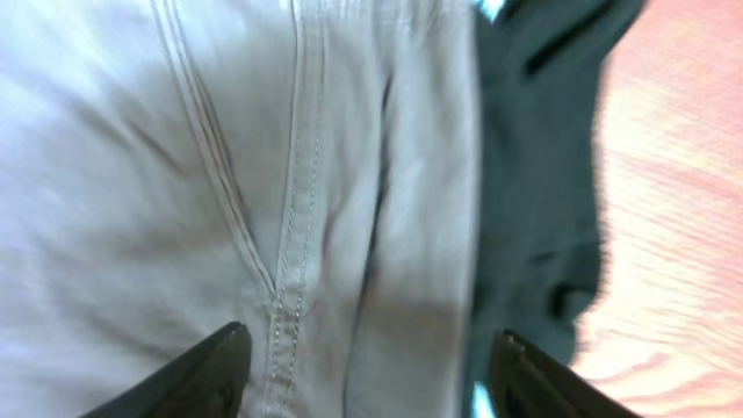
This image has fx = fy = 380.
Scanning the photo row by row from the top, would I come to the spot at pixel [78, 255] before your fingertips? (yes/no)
yes
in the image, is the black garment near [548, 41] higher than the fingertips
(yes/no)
yes
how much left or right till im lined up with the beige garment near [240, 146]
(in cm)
4 centimetres to the left
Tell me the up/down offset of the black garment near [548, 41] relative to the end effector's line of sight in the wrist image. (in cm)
7 centimetres up
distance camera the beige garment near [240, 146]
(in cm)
13 centimetres
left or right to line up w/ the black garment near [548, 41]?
right
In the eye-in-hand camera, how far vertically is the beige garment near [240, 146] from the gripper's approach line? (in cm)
4 centimetres up
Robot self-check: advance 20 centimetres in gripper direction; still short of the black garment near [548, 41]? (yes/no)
no
